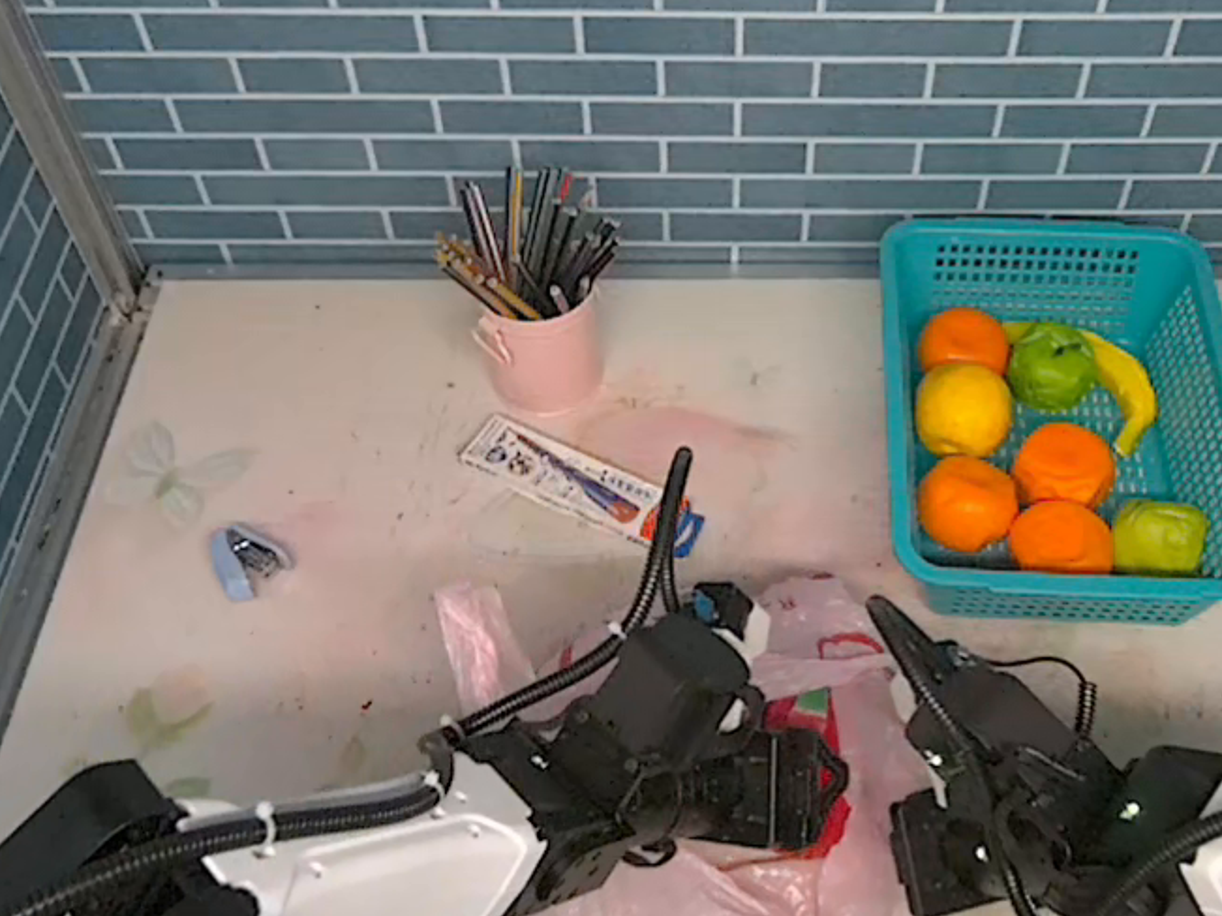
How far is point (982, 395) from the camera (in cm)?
106.2
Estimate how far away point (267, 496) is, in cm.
108.4
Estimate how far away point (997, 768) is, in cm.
66.3
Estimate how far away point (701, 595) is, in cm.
80.9
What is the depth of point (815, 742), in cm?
79.3
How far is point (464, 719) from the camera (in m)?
0.697
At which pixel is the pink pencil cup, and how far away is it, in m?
(541, 366), 1.081 m
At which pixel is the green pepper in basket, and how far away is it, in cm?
(1053, 361), 109.7 cm
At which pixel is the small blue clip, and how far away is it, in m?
(241, 554), 1.025 m
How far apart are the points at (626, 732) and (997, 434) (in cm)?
48.0
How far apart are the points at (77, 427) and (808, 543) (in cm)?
63.7
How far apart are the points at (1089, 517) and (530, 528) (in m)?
0.421
